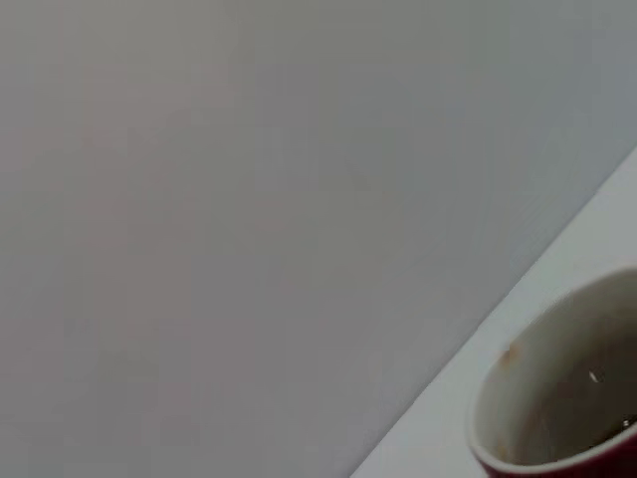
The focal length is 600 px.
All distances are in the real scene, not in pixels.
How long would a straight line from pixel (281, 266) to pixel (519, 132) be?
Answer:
19.8 centimeters
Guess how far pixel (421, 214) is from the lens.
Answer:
42.9 centimeters
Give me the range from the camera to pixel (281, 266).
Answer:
40.4 centimeters
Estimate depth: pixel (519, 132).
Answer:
44.1 centimeters
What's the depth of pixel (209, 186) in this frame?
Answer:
38.2 centimeters
